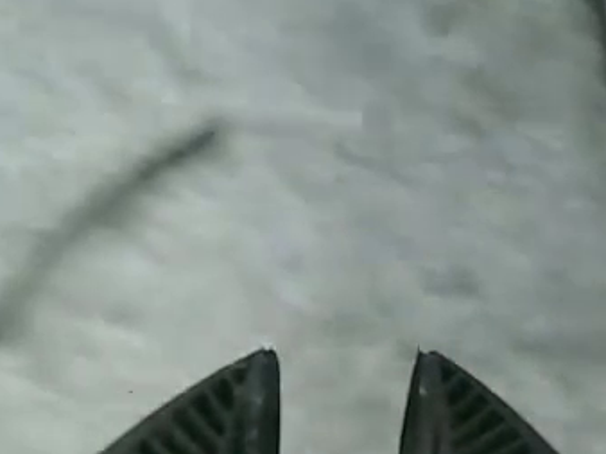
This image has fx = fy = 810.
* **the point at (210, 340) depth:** 18.7 centimeters
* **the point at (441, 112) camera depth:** 17.1 centimeters
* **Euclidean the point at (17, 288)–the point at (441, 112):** 10.4 centimeters
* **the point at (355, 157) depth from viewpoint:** 17.5 centimeters
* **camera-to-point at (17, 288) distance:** 19.0 centimeters
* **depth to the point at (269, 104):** 17.5 centimeters
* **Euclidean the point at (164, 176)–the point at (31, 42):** 4.0 centimeters
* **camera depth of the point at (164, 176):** 18.1 centimeters
